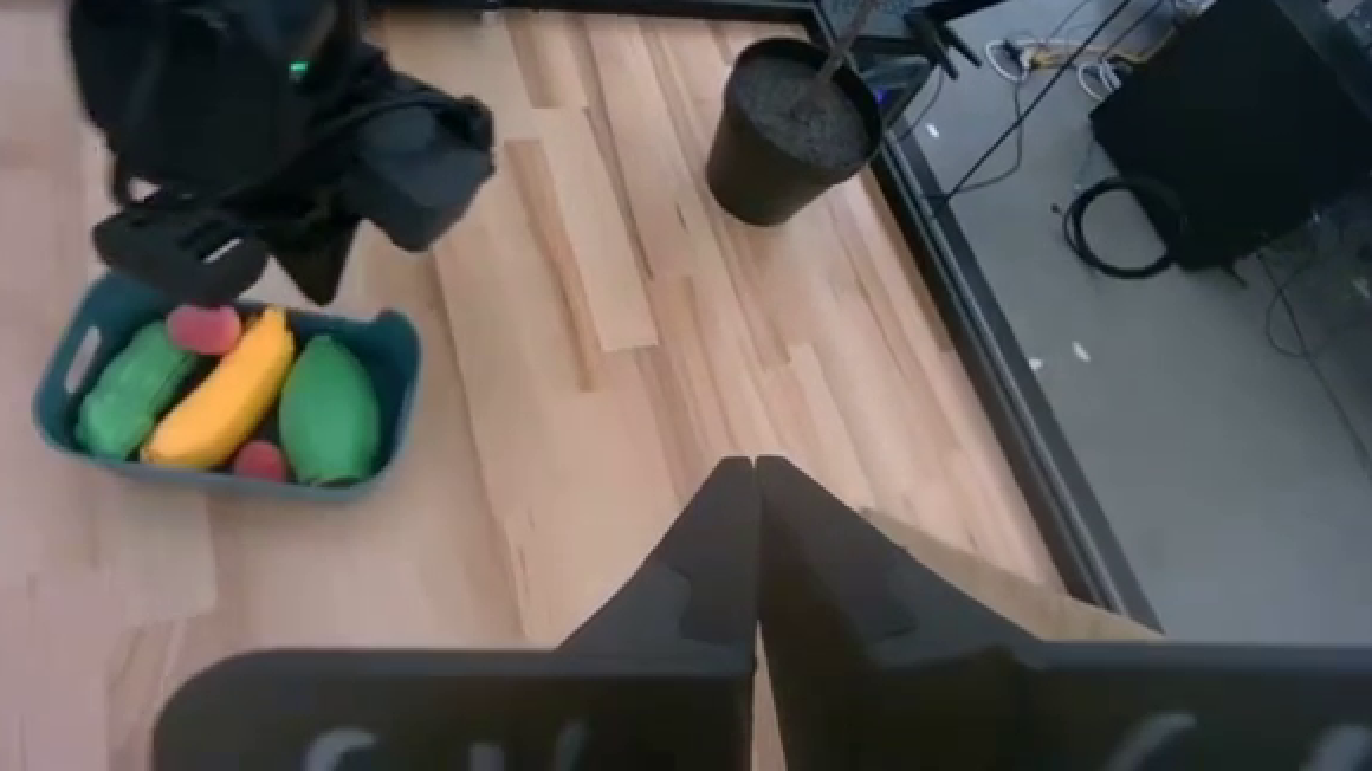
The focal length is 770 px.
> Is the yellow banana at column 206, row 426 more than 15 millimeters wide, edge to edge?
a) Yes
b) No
a)
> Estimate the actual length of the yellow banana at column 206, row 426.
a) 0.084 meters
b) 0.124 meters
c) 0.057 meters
a)
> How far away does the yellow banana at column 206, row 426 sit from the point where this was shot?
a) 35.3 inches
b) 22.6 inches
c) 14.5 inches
c)
